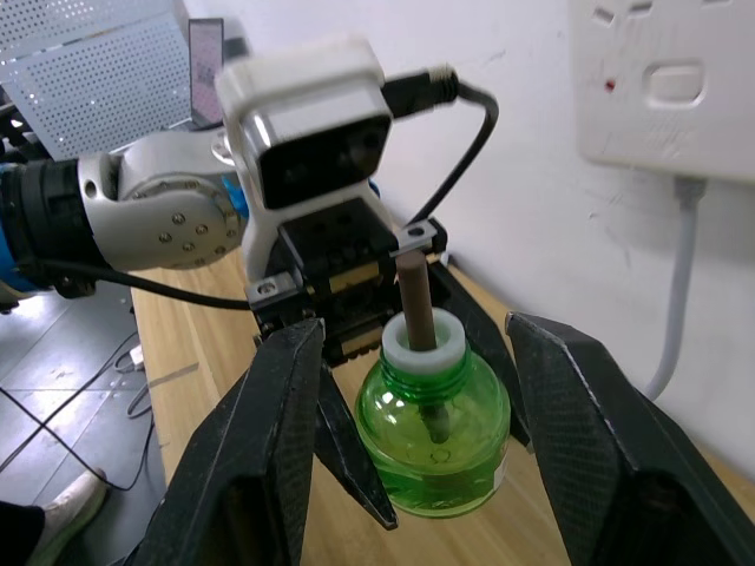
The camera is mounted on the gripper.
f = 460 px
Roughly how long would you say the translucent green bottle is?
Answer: about 53 mm
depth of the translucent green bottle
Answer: about 109 mm
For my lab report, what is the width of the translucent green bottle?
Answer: about 37 mm
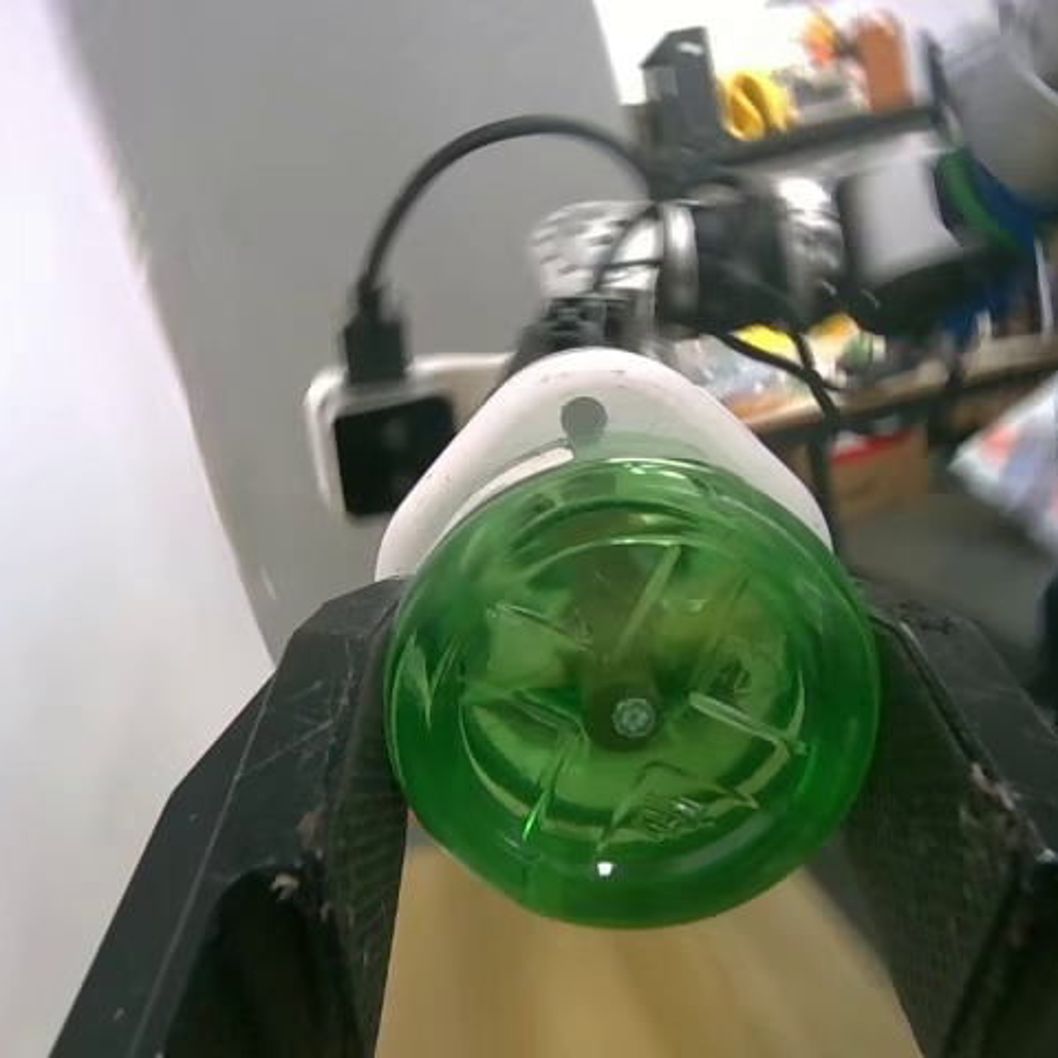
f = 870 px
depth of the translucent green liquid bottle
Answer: about 77 mm
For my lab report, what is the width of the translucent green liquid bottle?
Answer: about 42 mm
